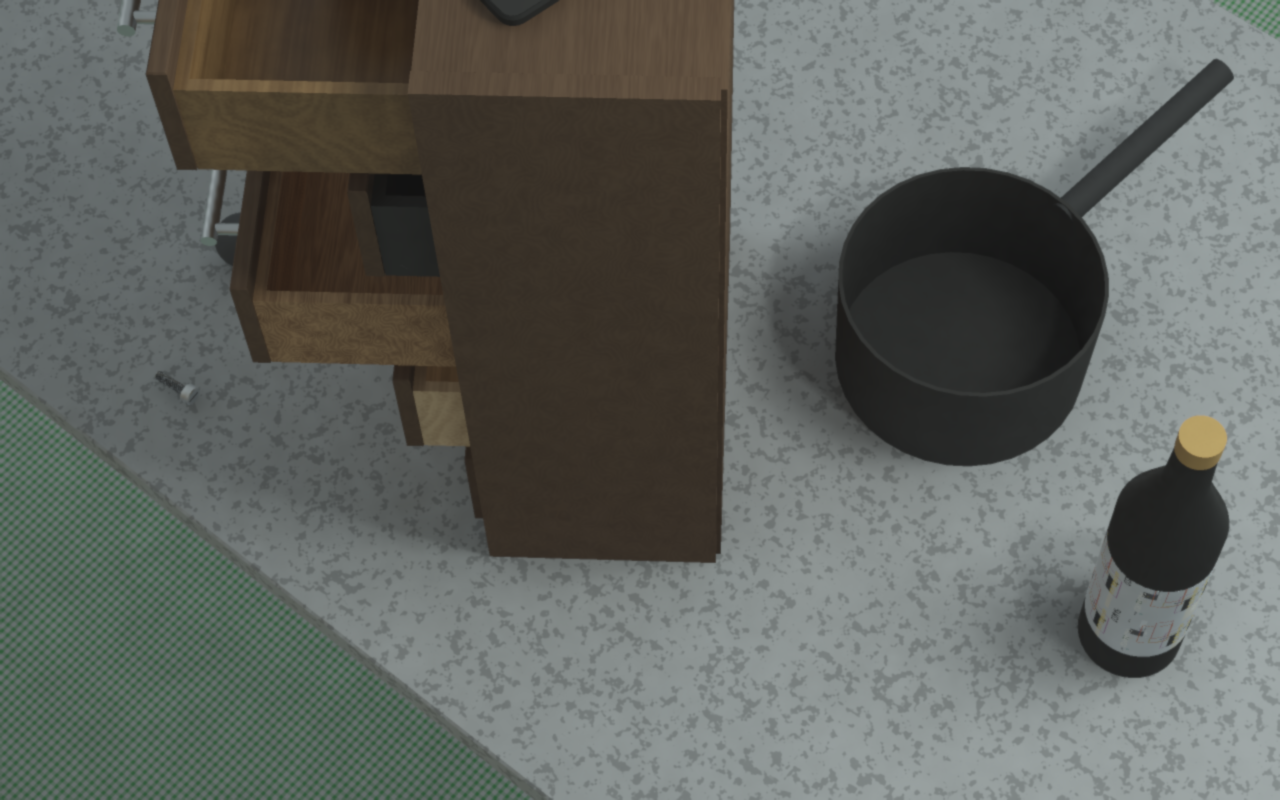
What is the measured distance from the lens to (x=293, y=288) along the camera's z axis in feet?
5.465

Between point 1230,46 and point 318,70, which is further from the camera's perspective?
point 1230,46

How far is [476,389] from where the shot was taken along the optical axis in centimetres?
161.1

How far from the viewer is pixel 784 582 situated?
1.820 meters

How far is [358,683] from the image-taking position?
8.513 ft

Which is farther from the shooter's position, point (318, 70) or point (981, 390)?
point (981, 390)

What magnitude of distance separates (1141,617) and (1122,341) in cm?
30.2

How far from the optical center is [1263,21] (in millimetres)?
2992

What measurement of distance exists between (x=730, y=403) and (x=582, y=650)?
235mm

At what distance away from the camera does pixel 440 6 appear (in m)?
1.355

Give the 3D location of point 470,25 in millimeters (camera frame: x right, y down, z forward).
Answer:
(-93, -206, 1348)

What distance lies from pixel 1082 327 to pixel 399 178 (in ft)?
2.022

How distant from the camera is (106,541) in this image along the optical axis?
8.803ft

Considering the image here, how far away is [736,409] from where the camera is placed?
6.209 feet

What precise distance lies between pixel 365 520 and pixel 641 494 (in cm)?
24.1

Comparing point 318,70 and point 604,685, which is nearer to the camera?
point 318,70

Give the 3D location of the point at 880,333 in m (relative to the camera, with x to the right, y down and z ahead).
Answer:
(0.189, -0.052, 1.918)

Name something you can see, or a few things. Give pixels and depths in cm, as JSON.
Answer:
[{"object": "pot", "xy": [982, 299], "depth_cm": 193.1}, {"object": "bolt", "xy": [184, 391], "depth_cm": 189.4}]
